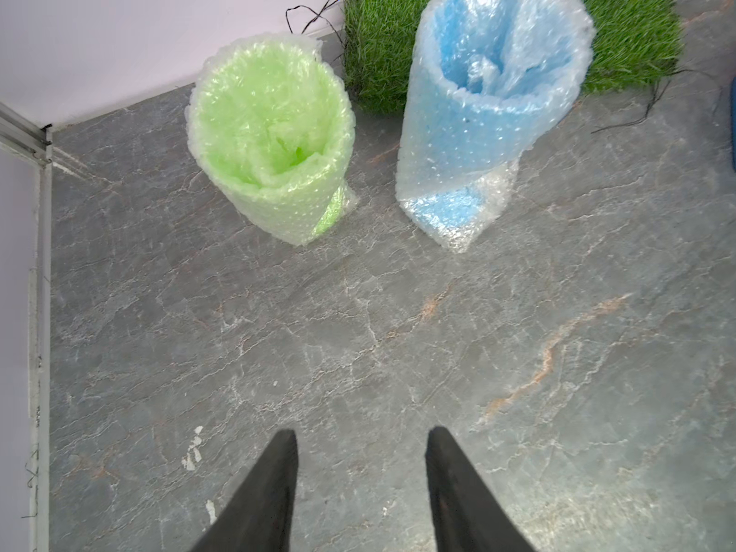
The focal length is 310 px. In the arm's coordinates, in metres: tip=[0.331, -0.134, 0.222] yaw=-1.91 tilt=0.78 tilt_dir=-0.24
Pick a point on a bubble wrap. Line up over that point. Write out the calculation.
Bubble wrap: pixel (270, 117)
Going straight down, the gripper lands at: (378, 400)
Error right in the picture ≈ -0.060 m
Error up in the picture ≈ 0.170 m
Picture right, in the arm's axes = (cos(yaw), sin(yaw)) = (cos(-1.91), sin(-1.91)) = (-0.333, -0.943)
Picture up, in the arm's axes = (-sin(yaw), cos(yaw)) = (0.943, -0.333)
Move = error right × picture right + error up × picture up = -0.060 × (-0.333, -0.943) + 0.170 × (0.943, -0.333) = (0.180, 0.000) m
Target = tip + move = (0.331, -0.134) + (0.180, 0.000) = (0.511, -0.134) m
Distance to move = √(0.180² + 0.000²) = 0.180 m
Lined up before the move (within 0.02 m)? 0.180 ≥ 0.02, so no
